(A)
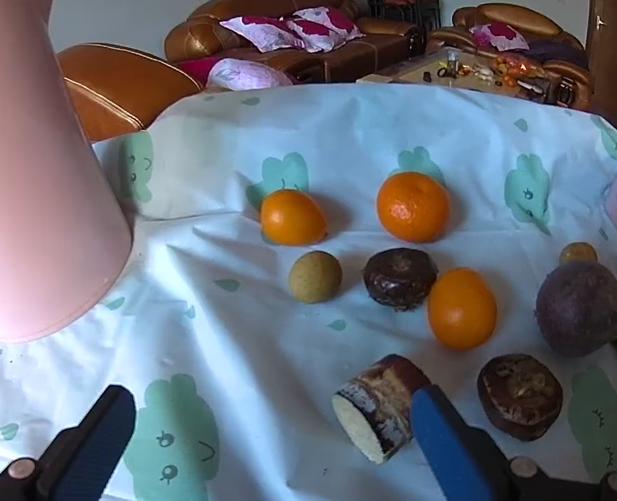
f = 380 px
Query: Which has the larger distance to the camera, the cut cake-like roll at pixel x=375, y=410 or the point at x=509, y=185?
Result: Farther: the point at x=509, y=185
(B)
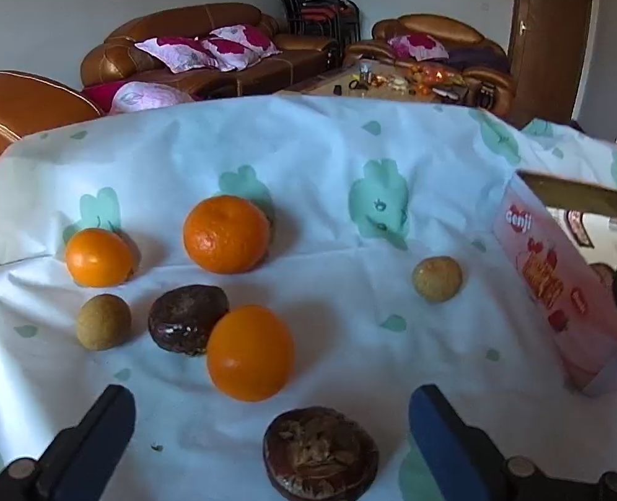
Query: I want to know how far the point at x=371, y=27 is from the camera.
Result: 374.7 centimetres or so.
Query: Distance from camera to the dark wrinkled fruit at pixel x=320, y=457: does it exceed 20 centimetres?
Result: Nope.
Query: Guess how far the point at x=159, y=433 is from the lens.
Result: It's roughly 13.2 centimetres from the lens.
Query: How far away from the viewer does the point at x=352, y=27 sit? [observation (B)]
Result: I'd estimate 366.1 centimetres.
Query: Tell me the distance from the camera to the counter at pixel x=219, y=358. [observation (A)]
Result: It's roughly 16.6 centimetres from the lens.
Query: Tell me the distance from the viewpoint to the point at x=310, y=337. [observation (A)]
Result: The point at x=310, y=337 sits about 18.1 centimetres away.
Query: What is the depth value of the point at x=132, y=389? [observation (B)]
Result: I'd say 14.7 centimetres.
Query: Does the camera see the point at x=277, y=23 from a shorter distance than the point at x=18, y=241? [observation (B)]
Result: Nope.
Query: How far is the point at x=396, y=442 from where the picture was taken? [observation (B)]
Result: The depth is 13.5 centimetres.
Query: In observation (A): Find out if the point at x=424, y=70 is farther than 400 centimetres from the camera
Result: Nope.
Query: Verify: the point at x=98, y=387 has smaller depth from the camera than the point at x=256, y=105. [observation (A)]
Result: Yep.
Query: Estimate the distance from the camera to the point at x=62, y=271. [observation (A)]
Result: Its depth is about 18.6 centimetres.
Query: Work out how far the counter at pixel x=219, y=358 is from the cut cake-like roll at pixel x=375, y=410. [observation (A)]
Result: roughly 7.9 centimetres
